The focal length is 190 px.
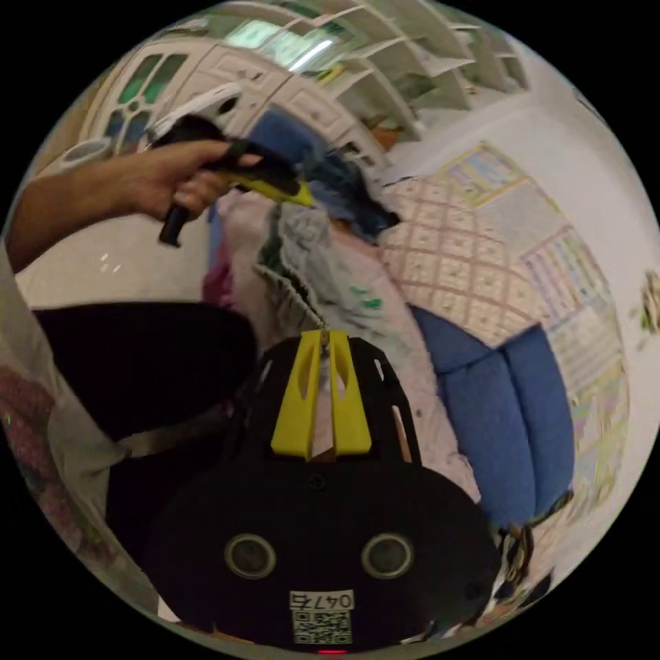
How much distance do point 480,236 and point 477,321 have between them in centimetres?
59.5

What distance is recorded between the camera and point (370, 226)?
1.132 metres

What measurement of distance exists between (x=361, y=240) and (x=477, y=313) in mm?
857

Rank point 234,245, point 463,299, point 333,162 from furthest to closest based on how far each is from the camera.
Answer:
point 463,299, point 333,162, point 234,245

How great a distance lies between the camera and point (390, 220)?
115.6 cm

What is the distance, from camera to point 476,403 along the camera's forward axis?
0.908 m

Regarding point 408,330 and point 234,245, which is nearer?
point 234,245

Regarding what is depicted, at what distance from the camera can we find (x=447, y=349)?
106.9 centimetres

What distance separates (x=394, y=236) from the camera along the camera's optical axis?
1.216m

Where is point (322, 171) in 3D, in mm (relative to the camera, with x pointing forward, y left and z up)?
(817, 58, 883)

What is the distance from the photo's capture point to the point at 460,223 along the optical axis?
1.040 metres

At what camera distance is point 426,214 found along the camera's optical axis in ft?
3.792

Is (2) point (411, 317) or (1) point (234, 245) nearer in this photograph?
(1) point (234, 245)

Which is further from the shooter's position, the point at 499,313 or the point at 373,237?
the point at 373,237

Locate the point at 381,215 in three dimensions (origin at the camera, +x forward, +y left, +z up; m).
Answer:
(1.089, -0.314, 0.783)

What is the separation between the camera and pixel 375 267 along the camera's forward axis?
1168 mm

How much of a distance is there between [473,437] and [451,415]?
19.9cm

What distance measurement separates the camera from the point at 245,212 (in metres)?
0.625

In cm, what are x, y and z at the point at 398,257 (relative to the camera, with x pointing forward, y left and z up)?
(120.5, -43.9, 53.8)

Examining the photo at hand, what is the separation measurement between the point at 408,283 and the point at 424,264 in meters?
0.163

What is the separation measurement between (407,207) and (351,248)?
25.96 inches

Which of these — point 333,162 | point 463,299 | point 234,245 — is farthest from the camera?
point 463,299

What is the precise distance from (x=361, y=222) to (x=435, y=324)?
0.784 m
